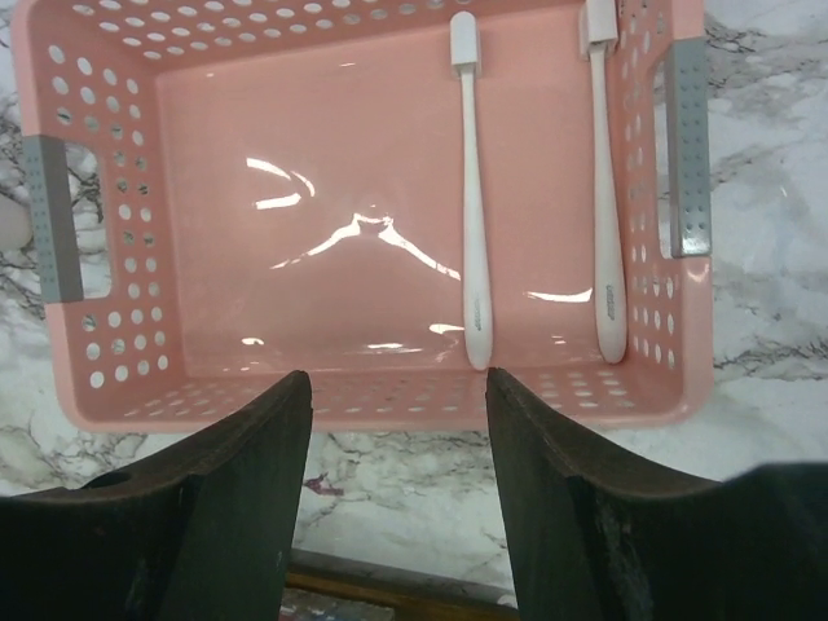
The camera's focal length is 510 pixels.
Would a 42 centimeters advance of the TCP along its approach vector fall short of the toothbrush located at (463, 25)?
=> no
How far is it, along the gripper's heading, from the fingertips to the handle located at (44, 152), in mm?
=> around 131 millimeters
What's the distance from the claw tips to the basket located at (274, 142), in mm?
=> around 208 millimeters
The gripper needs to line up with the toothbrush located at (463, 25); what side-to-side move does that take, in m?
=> right 0.030 meters
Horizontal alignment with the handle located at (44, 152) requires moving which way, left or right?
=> left
